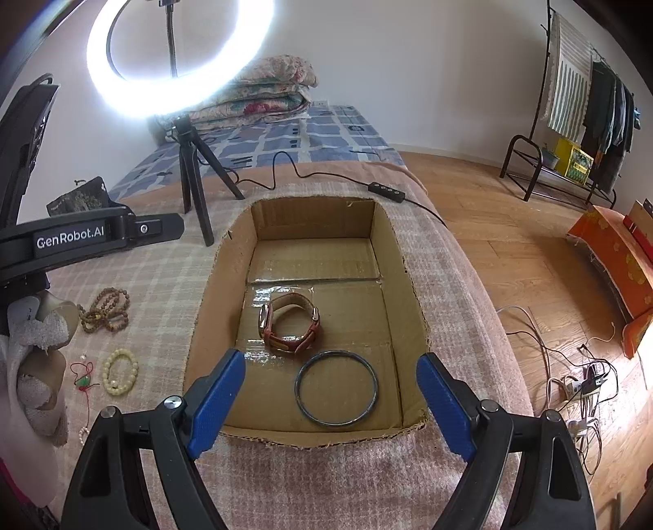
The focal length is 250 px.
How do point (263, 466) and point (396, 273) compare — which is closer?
point (263, 466)

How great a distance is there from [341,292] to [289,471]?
0.613 ft

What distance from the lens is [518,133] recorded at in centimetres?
125.9

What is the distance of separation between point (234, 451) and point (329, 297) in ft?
0.593

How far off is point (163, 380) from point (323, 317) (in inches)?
7.18

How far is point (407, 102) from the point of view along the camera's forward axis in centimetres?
123.3

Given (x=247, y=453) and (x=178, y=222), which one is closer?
(x=178, y=222)

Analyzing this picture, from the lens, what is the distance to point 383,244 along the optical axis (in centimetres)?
27.6

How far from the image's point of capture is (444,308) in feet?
0.858

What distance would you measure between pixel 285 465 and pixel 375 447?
0.246 ft

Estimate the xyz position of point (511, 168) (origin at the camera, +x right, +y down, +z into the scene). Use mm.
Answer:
(1451, -917, 1443)

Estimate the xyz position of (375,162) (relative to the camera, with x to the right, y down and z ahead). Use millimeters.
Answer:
(110, -283, 535)

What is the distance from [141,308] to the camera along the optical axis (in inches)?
10.30

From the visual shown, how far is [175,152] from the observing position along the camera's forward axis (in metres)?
0.746

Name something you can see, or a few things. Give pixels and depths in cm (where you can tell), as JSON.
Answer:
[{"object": "wooden floor", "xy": [530, 265], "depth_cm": 78.5}, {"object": "cream bead bracelet", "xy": [118, 371]}, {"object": "cardboard box", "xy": [302, 215], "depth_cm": 31.0}, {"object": "red-strapped watch", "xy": [291, 321], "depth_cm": 24.8}, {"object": "dark bangle", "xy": [336, 387]}, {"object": "red-cord charm", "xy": [83, 376]}]

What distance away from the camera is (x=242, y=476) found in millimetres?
152

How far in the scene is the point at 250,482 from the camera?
0.150 metres

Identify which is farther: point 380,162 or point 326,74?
point 326,74
